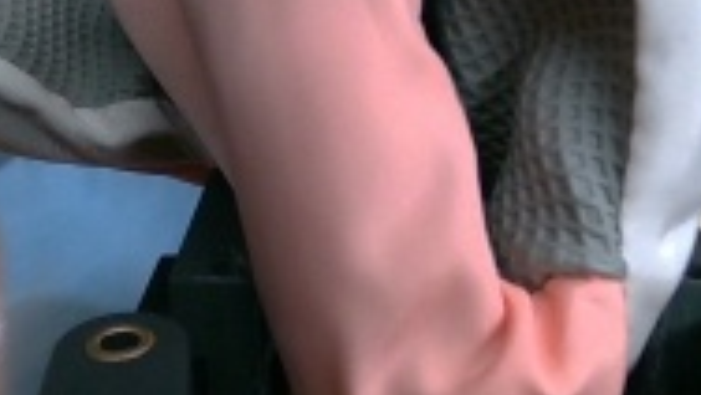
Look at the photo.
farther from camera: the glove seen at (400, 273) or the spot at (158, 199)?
the spot at (158, 199)
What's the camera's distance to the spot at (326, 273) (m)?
about 0.067 m
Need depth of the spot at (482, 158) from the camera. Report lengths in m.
about 0.076 m
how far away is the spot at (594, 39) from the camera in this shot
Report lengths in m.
about 0.066 m
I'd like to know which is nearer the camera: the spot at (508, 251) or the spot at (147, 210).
the spot at (508, 251)
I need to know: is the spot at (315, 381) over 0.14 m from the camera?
no
